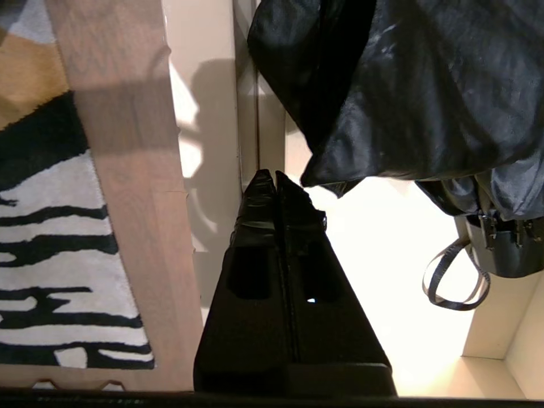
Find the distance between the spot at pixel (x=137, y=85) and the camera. 50.4cm
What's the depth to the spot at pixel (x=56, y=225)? 60.7cm
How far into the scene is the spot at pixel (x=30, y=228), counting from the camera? 60.9cm
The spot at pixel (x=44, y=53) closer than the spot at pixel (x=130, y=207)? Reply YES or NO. YES
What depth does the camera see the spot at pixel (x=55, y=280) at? 66.3cm
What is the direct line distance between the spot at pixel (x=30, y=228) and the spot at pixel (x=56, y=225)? 5.1cm
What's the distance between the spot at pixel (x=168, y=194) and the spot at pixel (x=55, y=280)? 30.7cm
